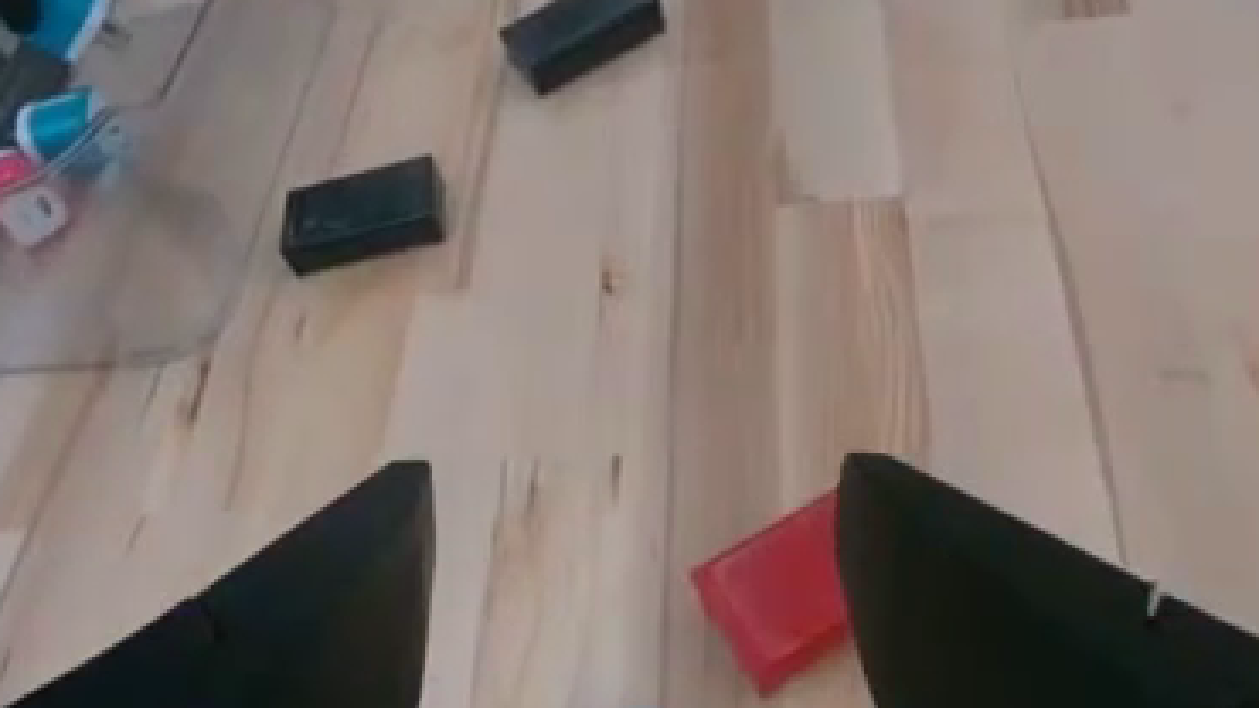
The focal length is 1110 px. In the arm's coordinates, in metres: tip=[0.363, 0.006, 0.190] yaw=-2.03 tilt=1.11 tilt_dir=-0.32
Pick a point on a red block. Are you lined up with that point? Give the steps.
Red block: pixel (770, 590)
Where the gripper would land if lowered straight down: below the image
Gap right in the image ≈ 0.000 m
Gap up in the image ≈ 0.083 m
Image right, in the arm's axes = (cos(yaw), sin(yaw)) = (cos(-2.03), sin(-2.03)) = (-0.443, -0.896)
Image up, in the arm's axes = (-sin(yaw), cos(yaw)) = (0.896, -0.443)
Move = gap right * image right + gap up * image up = 0.000 * (-0.443, -0.896) + 0.083 * (0.896, -0.443) = (0.074, -0.037) m
New position = tip + move = (0.363, 0.006) + (0.074, -0.037) = (0.437, -0.031) m
Distance to move = sqrt(0.074^2 + (-0.037)^2) = 0.083 m
Lined up (within 0.02 m)? 0.083 >= 0.02, so no
